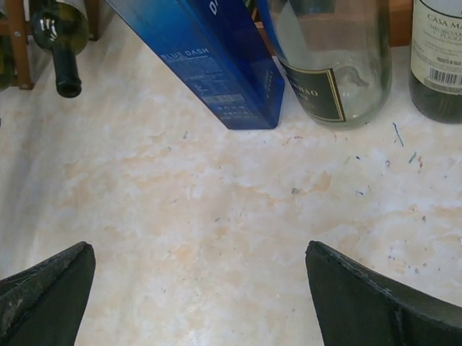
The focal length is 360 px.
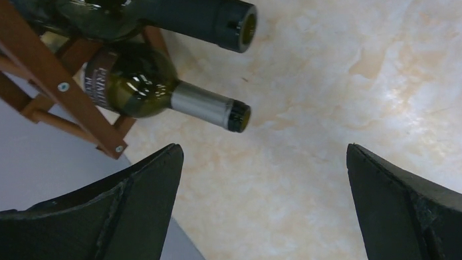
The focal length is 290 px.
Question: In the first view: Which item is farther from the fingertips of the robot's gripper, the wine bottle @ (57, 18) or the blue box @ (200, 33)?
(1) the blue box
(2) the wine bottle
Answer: 2

